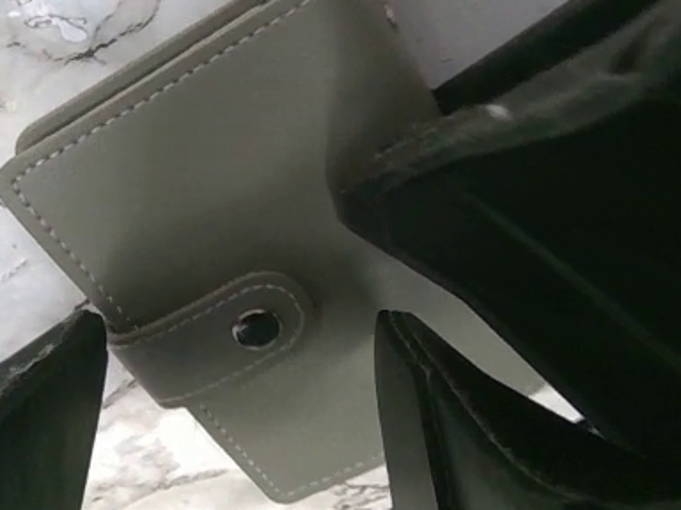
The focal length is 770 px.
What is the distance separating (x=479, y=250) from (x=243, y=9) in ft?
0.195

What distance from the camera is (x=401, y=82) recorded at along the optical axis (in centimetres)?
13.8

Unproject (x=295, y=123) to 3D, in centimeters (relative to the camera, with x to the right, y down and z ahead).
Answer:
(-0.8, -2.3, 13.5)

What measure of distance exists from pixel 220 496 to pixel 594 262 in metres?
0.137

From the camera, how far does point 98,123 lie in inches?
5.09

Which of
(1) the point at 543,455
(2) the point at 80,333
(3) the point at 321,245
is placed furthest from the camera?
(3) the point at 321,245

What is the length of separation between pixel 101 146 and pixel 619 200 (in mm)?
85

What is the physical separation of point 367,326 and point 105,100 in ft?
0.228

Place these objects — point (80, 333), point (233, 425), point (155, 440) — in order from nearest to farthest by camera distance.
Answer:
1. point (80, 333)
2. point (233, 425)
3. point (155, 440)

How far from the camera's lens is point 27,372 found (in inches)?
4.03

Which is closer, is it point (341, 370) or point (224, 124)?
point (224, 124)

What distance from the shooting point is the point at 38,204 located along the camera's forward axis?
13.5cm

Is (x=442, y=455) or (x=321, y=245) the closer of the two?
(x=442, y=455)

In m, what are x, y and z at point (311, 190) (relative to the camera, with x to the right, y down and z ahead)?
(-0.006, -0.012, 0.142)

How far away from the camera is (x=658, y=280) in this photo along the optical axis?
96 millimetres

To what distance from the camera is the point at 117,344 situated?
151 millimetres

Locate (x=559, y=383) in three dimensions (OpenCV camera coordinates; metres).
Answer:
(0.032, 0.019, 0.116)

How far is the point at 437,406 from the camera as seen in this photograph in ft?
0.324

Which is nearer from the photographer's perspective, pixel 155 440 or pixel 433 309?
pixel 433 309

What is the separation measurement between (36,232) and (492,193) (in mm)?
82

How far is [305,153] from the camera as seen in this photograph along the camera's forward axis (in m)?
0.139

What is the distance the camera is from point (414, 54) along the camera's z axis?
152 mm

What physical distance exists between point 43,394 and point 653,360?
0.260 feet
